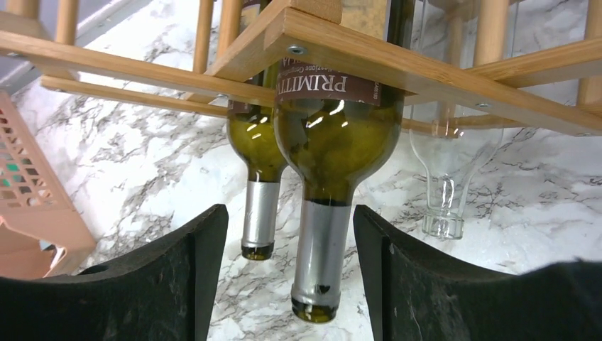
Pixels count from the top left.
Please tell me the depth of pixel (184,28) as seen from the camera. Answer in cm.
Approximately 39.9 cm.
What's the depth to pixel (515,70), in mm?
Approximately 133 mm.
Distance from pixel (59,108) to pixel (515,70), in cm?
Approximately 57.4 cm.
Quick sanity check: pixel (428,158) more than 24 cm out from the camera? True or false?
True.
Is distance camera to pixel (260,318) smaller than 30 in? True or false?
True.
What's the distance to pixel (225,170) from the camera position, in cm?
Approximately 37.6 cm.
